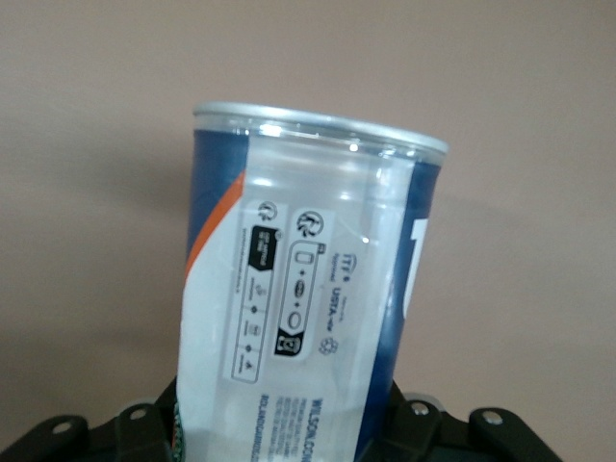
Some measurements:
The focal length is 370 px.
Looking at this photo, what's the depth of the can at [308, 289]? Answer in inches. 3.7
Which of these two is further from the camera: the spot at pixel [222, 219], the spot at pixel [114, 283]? spot at pixel [114, 283]
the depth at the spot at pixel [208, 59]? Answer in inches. 8.9
